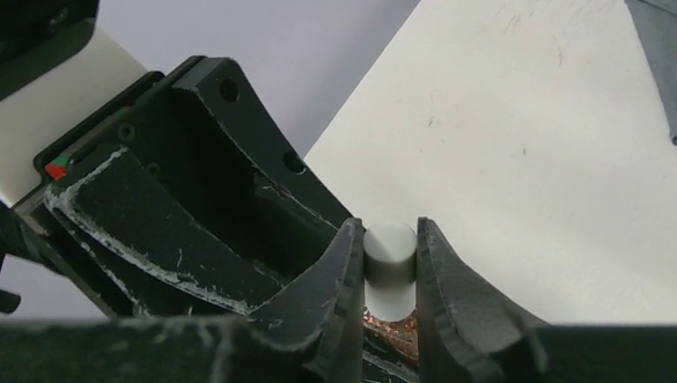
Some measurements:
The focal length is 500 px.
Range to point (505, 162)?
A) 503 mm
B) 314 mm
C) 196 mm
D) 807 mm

A

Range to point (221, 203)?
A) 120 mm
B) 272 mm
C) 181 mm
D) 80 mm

C

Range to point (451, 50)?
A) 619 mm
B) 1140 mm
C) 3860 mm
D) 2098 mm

A

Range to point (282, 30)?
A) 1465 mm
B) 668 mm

B

